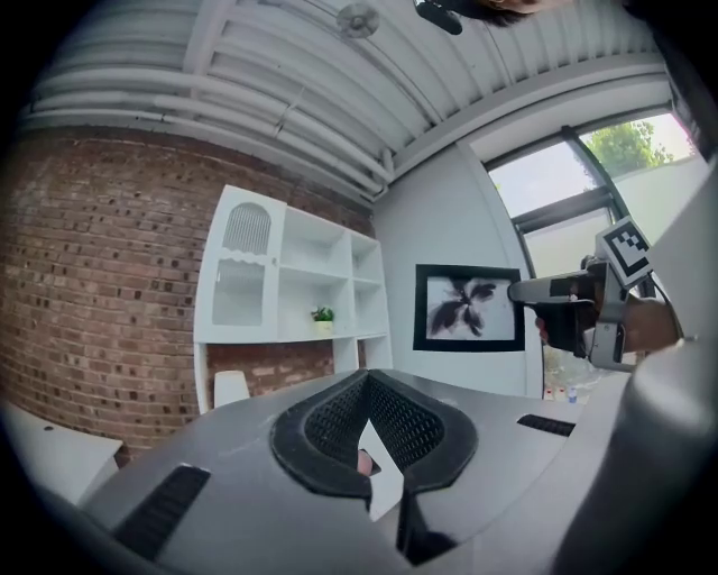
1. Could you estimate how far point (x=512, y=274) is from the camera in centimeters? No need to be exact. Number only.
19
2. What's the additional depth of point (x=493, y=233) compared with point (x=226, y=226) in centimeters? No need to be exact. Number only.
37
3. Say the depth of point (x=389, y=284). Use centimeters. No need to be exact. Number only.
153
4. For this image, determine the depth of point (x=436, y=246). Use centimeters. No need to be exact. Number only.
122
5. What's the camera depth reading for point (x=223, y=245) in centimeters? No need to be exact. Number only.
54
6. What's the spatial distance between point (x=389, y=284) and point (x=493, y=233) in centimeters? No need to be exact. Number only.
92
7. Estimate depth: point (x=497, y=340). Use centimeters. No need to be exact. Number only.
18
